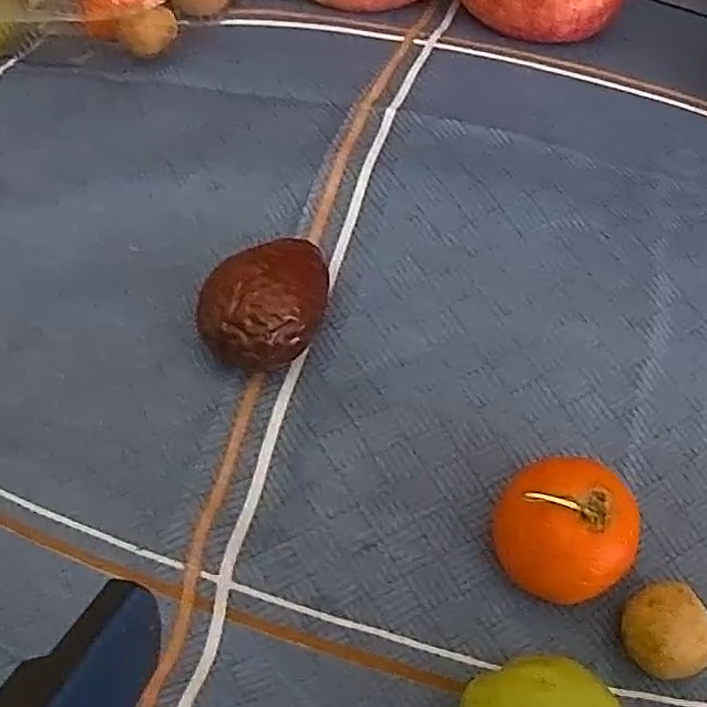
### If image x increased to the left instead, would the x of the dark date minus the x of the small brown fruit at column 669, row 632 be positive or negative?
positive

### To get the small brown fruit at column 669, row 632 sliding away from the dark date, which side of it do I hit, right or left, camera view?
left

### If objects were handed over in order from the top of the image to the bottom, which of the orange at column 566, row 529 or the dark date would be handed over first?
the dark date

